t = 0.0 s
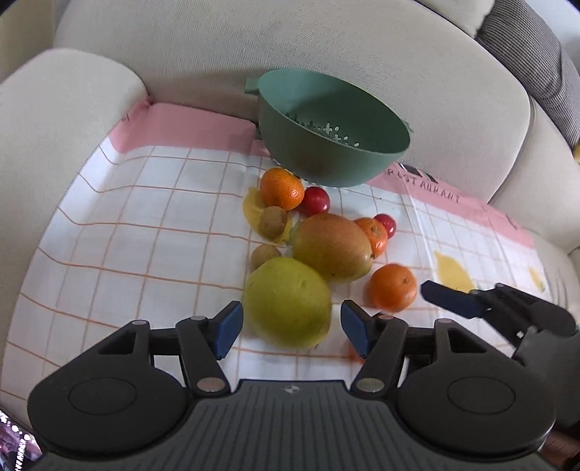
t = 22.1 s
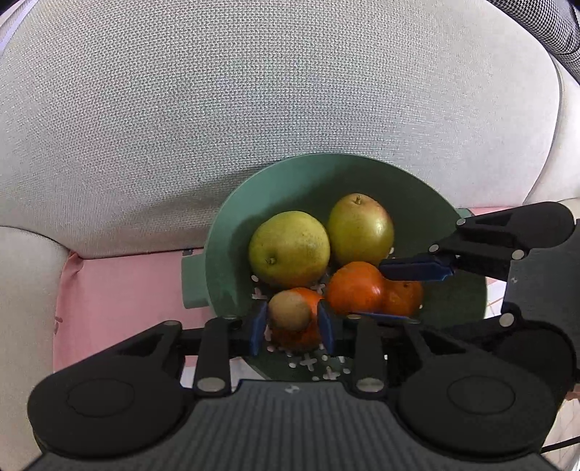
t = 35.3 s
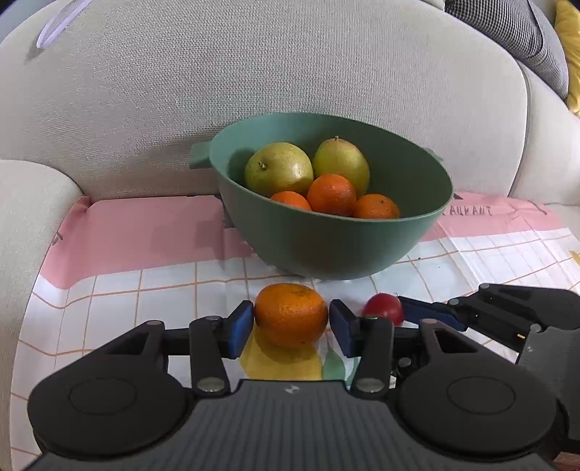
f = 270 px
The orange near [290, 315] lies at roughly 13.9 cm from the camera.
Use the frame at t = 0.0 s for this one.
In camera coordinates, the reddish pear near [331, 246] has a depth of 21.3 cm.
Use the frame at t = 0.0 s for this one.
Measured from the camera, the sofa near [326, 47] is 31.2 cm away.
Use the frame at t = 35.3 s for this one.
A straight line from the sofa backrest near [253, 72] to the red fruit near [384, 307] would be 24.5 cm long.
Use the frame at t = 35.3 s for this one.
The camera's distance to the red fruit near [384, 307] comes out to 16.1 cm.
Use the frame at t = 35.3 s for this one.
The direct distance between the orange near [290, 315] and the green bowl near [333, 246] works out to 4.4 cm.
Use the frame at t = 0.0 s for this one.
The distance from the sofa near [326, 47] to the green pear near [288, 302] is 35.1 cm.
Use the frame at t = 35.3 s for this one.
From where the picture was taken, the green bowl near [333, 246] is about 14.9 cm away.
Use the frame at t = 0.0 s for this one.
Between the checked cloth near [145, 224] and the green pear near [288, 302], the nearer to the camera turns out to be the green pear.
